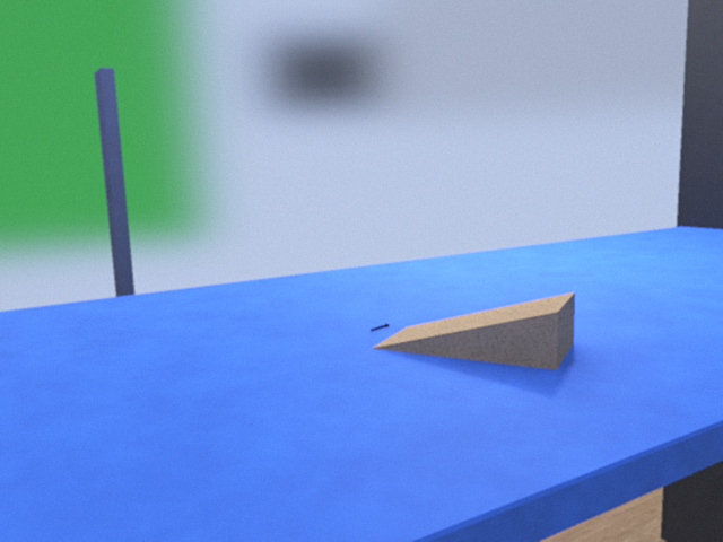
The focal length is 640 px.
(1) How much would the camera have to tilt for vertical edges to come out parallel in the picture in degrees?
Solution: 10 degrees
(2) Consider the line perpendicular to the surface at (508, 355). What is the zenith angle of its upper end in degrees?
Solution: 90 degrees
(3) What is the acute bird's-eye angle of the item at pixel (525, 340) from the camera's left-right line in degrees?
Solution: 27 degrees
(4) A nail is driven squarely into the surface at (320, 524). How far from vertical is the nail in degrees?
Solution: 0 degrees
